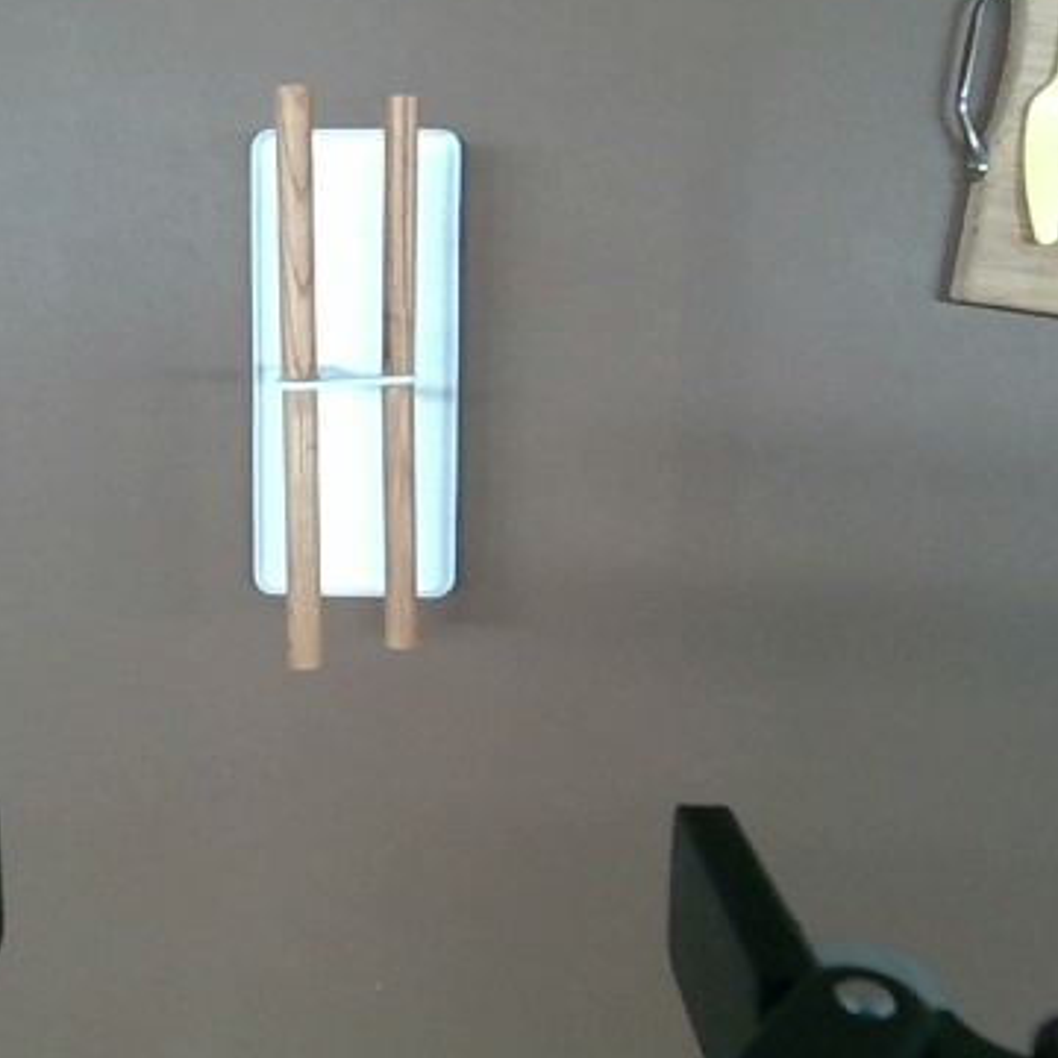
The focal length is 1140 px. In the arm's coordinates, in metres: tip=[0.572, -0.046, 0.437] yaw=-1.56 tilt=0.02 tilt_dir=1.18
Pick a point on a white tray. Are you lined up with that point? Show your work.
White tray: pixel (351, 154)
Spot straight below the gripper: (403, 517)
Gap right in the picture ≈ -0.023 m
Gap up in the picture ≈ 0.170 m
Picture right, in the arm's axes = (cos(yaw), sin(yaw)) = (cos(-1.56), sin(-1.56)) = (0.011, -1.000)
Picture up, in the arm's axes = (-sin(yaw), cos(yaw)) = (1.000, 0.011)
Move = gap right * picture right + gap up * picture up = -0.023 * (0.011, -1.000) + 0.170 * (1.000, 0.011) = (0.170, 0.025) m
Target = tip + move = (0.572, -0.046) + (0.170, 0.025) = (0.742, -0.021) m
Distance to move = sqrt(0.170^2 + 0.025^2) = 0.172 m
Lined up (within 0.02 m)? 0.172 >= 0.02, so no
